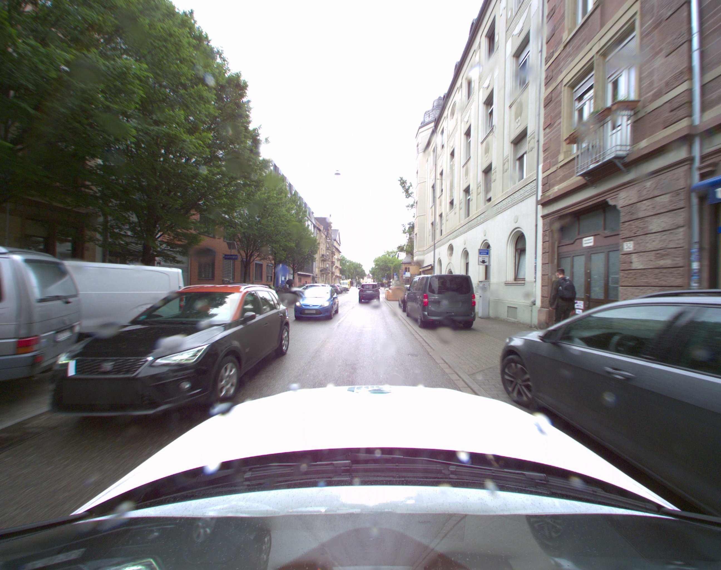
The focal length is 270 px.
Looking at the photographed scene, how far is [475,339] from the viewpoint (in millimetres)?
8432

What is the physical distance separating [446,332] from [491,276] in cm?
584

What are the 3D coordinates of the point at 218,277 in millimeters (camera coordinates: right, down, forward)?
(-13735, -509, 25178)

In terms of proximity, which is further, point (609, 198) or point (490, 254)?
point (490, 254)

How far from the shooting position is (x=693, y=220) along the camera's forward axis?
474 cm

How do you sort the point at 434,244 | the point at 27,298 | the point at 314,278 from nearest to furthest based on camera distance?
the point at 27,298 < the point at 434,244 < the point at 314,278

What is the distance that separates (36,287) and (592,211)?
11.0m

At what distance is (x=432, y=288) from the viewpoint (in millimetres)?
9066

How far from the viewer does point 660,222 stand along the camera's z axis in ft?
17.2

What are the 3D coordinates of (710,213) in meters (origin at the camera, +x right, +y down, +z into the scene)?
(5.90, -1.17, 4.60)

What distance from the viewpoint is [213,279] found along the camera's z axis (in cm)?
2450

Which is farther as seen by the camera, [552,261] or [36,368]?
[552,261]

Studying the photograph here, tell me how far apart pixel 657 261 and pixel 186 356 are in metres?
8.06

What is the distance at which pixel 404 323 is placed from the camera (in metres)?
10.6

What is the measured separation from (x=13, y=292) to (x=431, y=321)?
8.80 metres

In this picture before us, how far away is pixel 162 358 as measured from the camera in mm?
2809

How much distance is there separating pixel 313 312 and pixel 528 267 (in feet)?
28.0

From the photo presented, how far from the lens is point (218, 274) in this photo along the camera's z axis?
25227 mm

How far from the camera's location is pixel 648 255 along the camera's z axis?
5.44 meters

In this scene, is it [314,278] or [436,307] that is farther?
[314,278]

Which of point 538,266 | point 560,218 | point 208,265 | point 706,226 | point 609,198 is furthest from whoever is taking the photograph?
point 208,265

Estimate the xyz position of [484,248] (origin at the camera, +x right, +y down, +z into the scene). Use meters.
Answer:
(6.27, -1.80, 14.14)

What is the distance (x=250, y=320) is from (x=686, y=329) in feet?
15.0
